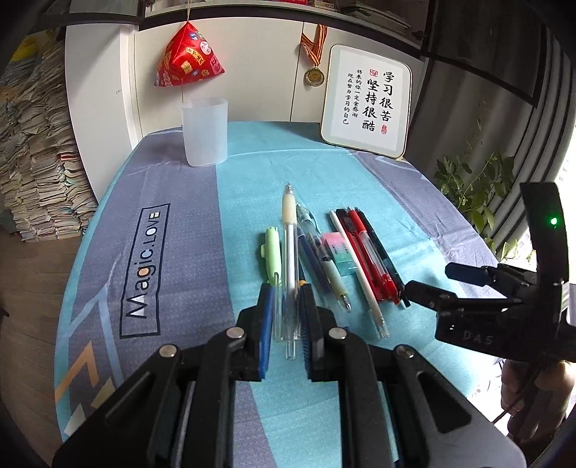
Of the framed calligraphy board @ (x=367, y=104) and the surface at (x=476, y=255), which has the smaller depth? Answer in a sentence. The closer one is the surface at (x=476, y=255).
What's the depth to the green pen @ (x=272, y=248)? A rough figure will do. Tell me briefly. Roughly 198 millimetres from the viewpoint.
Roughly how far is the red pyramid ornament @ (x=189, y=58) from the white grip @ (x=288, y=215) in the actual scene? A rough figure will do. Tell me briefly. approx 513 millimetres
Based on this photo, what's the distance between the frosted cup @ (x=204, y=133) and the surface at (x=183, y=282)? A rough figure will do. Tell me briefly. Straight line: 211 millimetres.
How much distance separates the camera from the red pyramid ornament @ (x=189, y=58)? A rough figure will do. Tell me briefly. Estimated at 357 millimetres.
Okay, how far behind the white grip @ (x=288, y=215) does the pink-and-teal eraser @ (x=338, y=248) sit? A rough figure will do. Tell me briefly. 56 millimetres more distance.
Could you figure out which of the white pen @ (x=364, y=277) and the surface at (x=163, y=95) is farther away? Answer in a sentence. The surface at (x=163, y=95) is farther.
